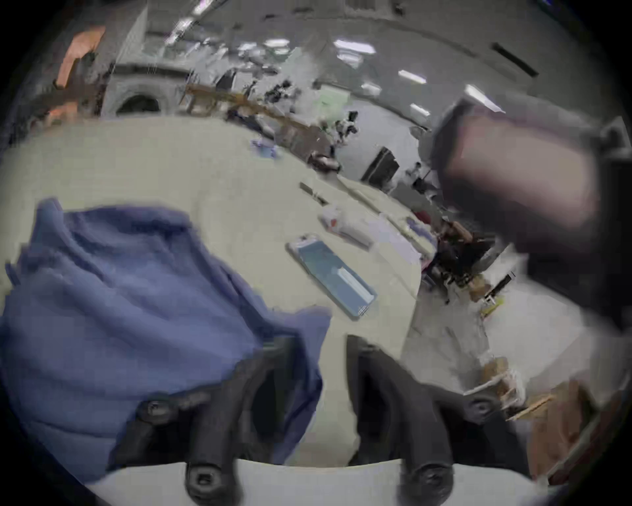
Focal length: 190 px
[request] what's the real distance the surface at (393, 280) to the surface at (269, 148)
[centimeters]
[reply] 64.1 cm
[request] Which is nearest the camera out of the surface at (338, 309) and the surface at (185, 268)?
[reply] the surface at (185, 268)
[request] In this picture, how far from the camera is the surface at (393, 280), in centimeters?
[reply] 36.5 cm
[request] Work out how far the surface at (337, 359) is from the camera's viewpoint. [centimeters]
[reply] 18.6 cm
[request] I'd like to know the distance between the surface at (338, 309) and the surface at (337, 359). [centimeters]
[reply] 7.1 cm
